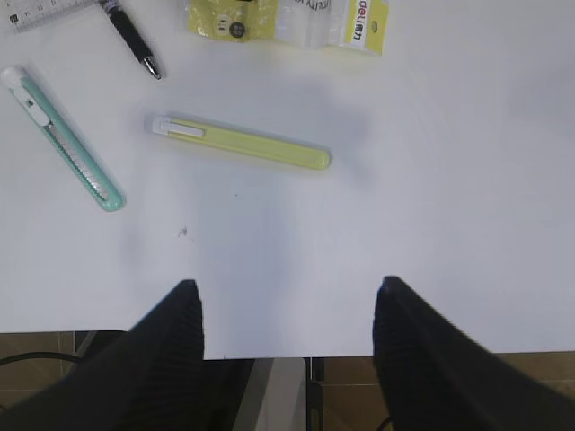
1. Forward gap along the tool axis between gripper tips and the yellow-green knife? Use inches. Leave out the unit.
8.1
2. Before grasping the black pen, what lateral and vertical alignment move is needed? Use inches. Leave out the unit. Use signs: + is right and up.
[-3.7, 1.4]
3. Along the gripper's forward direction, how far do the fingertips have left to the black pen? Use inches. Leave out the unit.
9.2
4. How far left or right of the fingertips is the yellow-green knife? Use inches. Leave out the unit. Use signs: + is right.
-1.9
